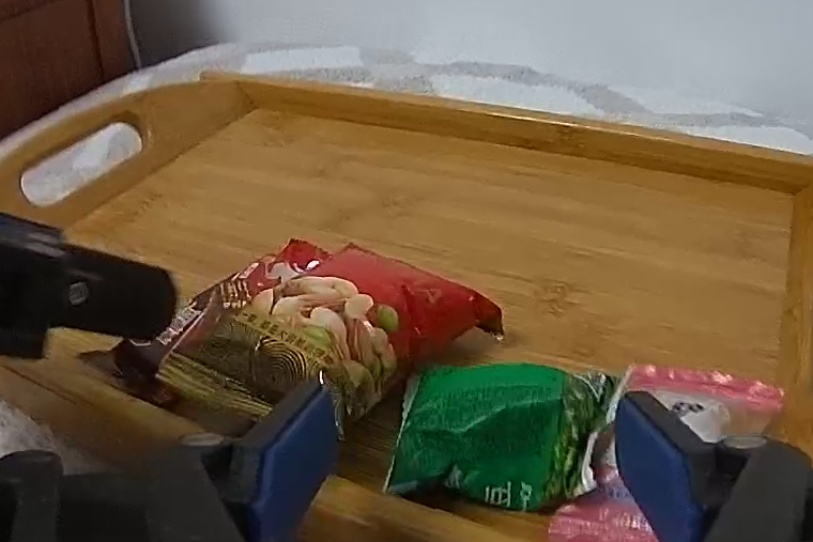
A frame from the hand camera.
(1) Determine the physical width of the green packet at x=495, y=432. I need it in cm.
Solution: 4.8 cm
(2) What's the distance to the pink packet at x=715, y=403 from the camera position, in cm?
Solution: 19.4 cm
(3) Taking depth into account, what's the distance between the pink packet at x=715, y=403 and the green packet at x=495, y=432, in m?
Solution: 0.057 m
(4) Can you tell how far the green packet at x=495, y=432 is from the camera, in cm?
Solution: 18.7 cm
